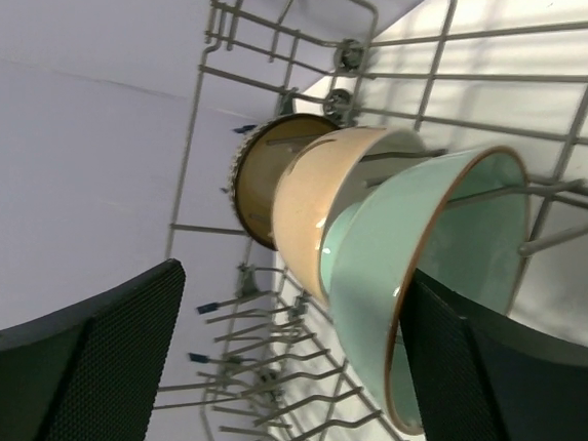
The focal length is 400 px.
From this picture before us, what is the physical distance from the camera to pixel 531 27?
0.758 feet

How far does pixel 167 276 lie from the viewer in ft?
0.44

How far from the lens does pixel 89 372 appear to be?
0.09 m

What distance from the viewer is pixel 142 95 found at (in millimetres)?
542

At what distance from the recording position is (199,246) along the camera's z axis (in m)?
0.55

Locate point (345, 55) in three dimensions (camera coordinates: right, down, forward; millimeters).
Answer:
(49, -156, 379)

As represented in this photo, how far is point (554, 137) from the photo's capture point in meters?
0.21

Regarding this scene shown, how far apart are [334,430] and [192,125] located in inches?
12.11

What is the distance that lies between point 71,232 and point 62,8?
0.799ft

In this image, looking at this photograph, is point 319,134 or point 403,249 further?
point 319,134

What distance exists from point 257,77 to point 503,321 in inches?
17.67

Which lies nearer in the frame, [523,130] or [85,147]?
[523,130]

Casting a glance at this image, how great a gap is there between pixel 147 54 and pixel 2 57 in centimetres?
17.4

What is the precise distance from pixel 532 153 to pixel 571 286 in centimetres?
7.6

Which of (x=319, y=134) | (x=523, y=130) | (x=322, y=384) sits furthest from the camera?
(x=322, y=384)

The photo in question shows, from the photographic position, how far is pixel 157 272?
0.13 m

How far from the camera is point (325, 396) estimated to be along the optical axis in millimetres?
380

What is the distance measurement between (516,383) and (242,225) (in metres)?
0.26

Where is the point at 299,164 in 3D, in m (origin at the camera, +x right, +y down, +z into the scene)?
(0.003, -0.031, 0.223)

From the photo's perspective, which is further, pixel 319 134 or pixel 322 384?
pixel 322 384

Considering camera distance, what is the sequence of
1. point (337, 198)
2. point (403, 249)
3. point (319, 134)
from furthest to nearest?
point (319, 134)
point (337, 198)
point (403, 249)

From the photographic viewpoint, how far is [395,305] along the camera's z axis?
0.12 m

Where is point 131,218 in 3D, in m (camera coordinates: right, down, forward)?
(-0.208, -0.002, 0.518)
